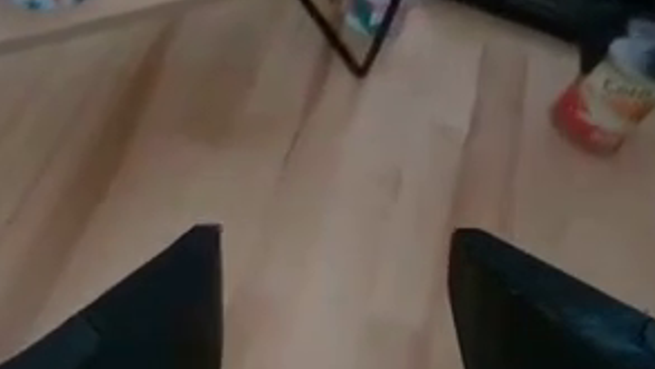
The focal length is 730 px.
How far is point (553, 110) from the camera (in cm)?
66.1
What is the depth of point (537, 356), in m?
0.078
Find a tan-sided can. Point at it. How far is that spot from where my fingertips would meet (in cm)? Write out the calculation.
Where the fingertips would meet: at (349, 267), depth ≈ 11.0 cm
Tan-sided can: at (611, 95), depth ≈ 58.6 cm
Ahead = object depth - fingertip depth = 58.6 - 11.0 = 47.6 cm
Right of the fingertips ≈ 25.8 cm
Down from the fingertips ≈ -5.7 cm
Distance = √(ahead² + right² + down²) = √(47.6² + 25.8² + (-5.7)²) = 54.4 cm
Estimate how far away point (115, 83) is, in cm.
58.7
